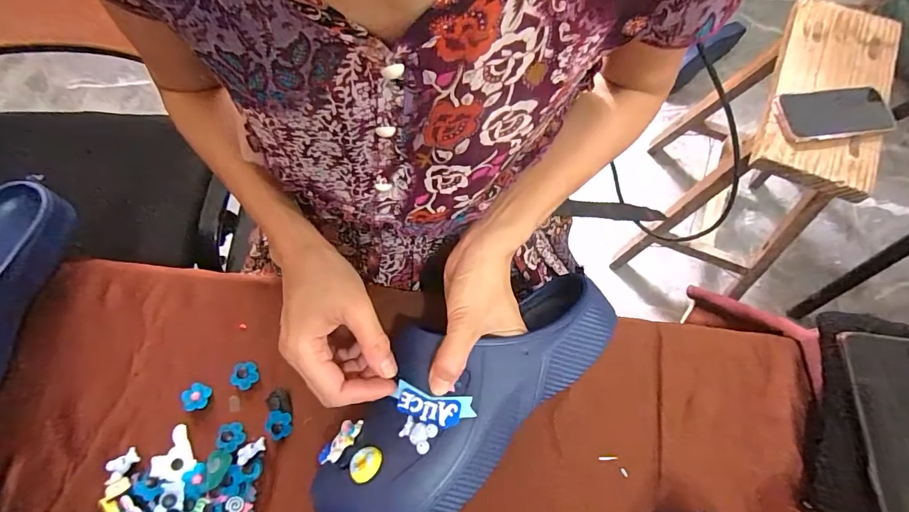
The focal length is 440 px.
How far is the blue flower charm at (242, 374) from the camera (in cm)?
41.7
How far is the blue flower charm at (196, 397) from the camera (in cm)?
41.1
